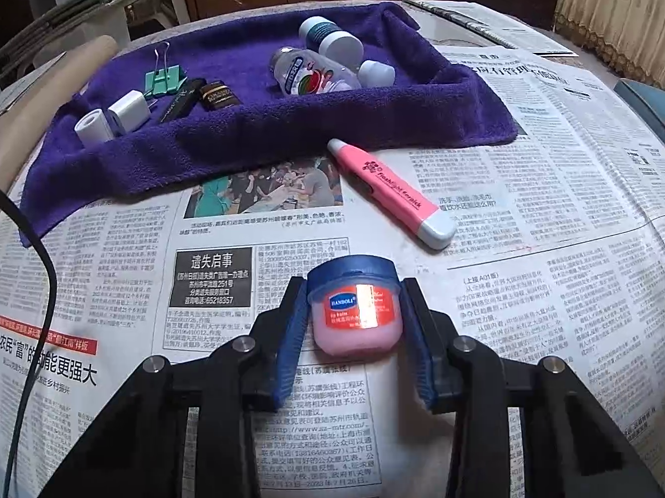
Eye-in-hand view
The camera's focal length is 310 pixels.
Q: A rangefinder aimed at the green binder clip accidentally measured the pink pen-shaped earpick instead. Is the resulting reading for the green binder clip too high or too low?
A: Too low
Q: If a robot asked for the item further left, in the camera's view, chose wrongly, which did it take, the green binder clip or the pink pen-shaped earpick?
A: The pink pen-shaped earpick
Q: Would nudging the camera rightward bring the white adapter closer to the middle of the view?
A: No
Q: If you were moving the white adapter instead, would you move it left or right, as the camera sees it, to put it dead centre?
A: Right
Q: If a finger tracing straight across the picture must touch the pink pen-shaped earpick before the green binder clip, does it start from the left or right?
A: Right
